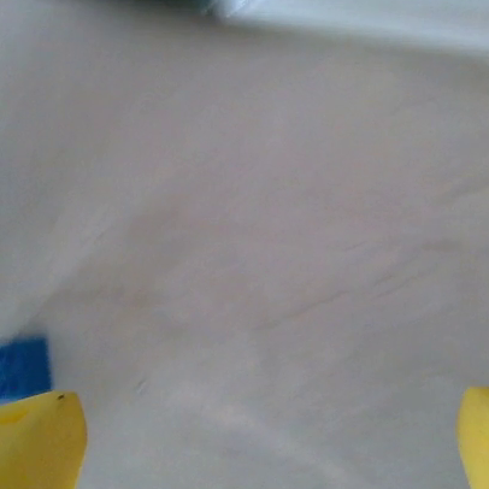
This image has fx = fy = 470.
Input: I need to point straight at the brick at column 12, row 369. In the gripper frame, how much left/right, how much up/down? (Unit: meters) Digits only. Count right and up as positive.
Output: (-0.130, -0.096)
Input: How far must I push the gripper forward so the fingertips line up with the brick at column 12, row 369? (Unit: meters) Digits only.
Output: 0.119
